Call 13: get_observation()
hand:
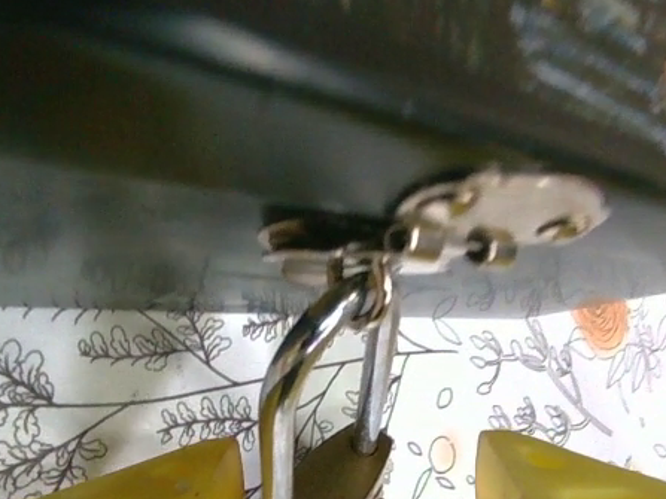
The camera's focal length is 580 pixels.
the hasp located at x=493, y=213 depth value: 49 mm
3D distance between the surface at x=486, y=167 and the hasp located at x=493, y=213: 8 mm
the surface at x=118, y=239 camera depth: 62 mm
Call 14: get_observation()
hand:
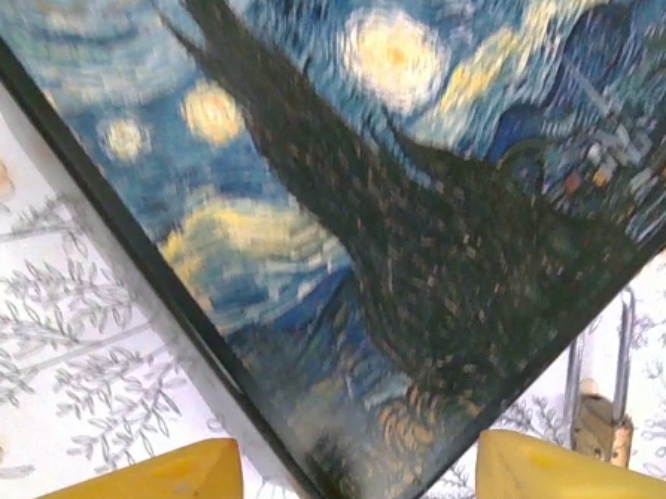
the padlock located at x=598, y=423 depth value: 212 mm
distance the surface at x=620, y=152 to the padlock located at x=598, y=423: 103 mm
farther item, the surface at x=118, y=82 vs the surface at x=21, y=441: the surface at x=21, y=441
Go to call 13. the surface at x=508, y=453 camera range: 80 mm
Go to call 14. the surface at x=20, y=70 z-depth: 131 mm
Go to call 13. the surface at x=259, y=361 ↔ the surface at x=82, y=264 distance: 54 mm
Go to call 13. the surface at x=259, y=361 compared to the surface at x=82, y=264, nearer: the surface at x=82, y=264
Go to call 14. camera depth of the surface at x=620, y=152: 173 mm
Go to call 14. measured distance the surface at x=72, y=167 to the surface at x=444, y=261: 90 mm
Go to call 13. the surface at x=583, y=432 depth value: 180 mm
